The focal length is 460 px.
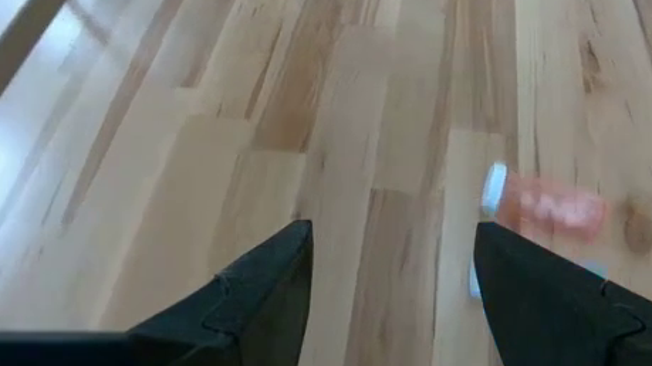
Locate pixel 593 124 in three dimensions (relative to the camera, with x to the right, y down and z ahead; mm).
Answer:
(170, -37, 278)

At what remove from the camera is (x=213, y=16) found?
36.5cm

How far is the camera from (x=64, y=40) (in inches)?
14.52

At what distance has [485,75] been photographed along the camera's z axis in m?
0.306

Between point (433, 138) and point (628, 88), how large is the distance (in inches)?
5.38

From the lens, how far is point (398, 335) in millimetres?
236

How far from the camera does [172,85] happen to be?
13.15 inches

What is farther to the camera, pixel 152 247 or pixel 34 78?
pixel 34 78

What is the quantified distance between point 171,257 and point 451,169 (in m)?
0.172

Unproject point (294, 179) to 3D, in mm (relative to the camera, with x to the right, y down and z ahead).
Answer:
(-19, -2, 286)

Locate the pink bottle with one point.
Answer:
[550, 209]

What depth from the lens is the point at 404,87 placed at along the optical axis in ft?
1.015

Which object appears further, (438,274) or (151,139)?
(151,139)

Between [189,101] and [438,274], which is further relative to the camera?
[189,101]

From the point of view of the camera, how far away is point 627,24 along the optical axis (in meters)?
0.313

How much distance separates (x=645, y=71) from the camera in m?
0.292

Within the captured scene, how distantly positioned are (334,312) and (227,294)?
0.183 m

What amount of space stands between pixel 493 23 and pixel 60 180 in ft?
1.037
